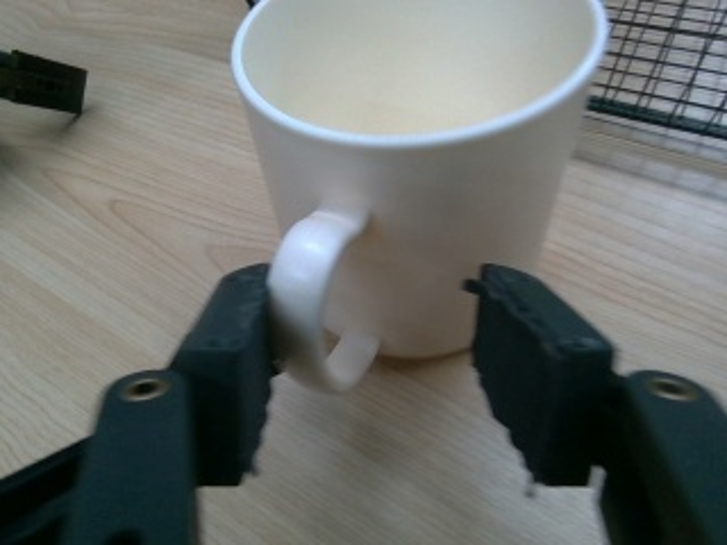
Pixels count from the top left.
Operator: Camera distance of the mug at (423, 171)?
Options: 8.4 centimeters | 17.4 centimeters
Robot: 8.4 centimeters
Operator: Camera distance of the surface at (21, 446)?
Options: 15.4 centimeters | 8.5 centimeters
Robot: 15.4 centimeters
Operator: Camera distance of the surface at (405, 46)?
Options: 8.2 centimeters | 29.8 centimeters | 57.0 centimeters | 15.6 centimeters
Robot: 15.6 centimeters
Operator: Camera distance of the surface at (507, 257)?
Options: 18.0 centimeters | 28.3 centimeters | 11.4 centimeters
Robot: 11.4 centimeters
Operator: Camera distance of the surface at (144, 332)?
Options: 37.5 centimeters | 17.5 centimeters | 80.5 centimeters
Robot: 17.5 centimeters
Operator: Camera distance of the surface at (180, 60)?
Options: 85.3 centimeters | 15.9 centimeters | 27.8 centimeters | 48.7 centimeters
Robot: 27.8 centimeters
